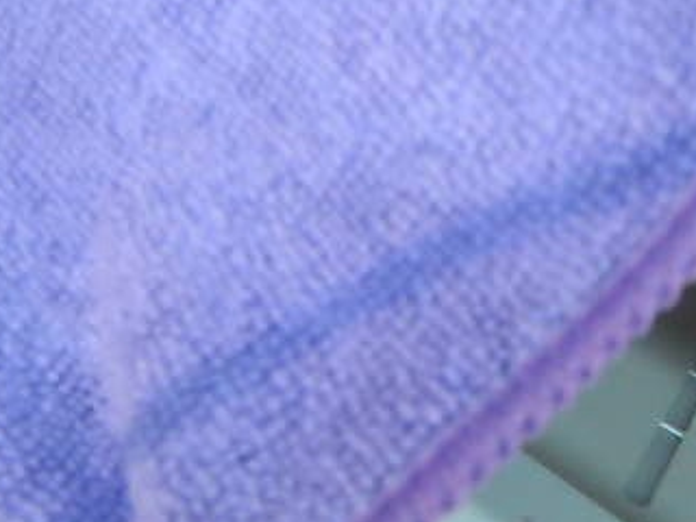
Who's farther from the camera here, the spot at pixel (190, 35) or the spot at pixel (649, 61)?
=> spot at pixel (190, 35)
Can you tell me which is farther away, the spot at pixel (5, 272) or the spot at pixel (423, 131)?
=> spot at pixel (5, 272)
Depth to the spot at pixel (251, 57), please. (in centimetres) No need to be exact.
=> 12
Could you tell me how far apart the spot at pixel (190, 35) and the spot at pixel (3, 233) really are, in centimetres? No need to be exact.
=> 4
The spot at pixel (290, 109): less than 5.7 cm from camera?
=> No
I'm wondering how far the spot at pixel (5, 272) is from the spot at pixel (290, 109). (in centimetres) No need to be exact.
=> 5
